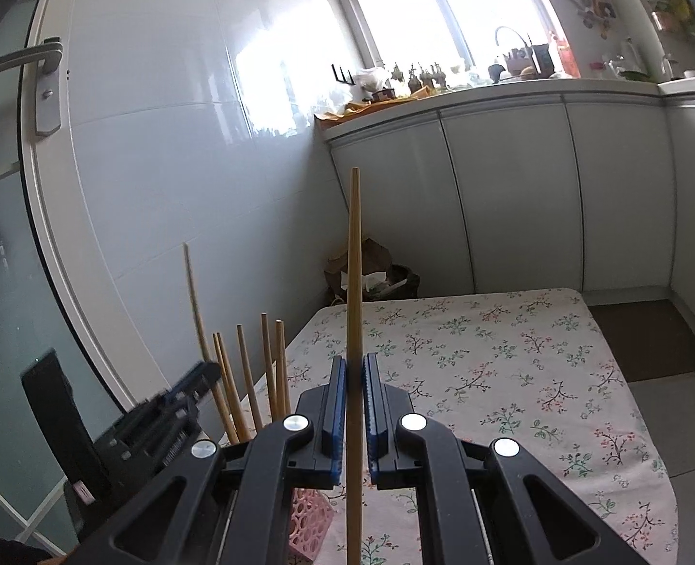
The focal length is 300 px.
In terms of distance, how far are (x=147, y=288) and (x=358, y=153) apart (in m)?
0.77

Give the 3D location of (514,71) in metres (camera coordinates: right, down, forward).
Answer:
(0.712, -0.930, 0.902)

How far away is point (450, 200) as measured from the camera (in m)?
0.88

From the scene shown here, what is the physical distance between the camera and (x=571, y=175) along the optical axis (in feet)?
2.15

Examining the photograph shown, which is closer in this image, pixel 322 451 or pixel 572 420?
pixel 322 451

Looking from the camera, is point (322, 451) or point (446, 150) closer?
point (322, 451)

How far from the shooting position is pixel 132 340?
12.24 inches

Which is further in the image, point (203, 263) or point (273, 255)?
point (273, 255)

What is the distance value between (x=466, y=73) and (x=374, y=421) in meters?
1.59

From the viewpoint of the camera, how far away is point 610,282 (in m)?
0.71

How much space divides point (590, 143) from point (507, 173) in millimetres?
302

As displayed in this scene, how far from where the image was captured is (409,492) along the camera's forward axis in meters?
0.25

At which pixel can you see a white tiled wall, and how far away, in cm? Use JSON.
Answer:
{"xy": [167, 176], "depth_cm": 48.0}

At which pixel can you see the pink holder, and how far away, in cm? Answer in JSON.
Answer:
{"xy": [310, 524], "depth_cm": 20.8}

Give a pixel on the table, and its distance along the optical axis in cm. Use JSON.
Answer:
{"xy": [505, 360], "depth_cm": 38.1}

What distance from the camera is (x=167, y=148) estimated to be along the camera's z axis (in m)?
0.47

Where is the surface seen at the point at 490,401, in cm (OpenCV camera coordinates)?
(18.2, 15.1, 32.7)

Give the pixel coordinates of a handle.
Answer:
(46, 89)

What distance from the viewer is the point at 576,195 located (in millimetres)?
672

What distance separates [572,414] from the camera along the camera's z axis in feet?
0.82

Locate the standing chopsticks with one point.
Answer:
[248,374]

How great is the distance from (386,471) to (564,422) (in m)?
0.32
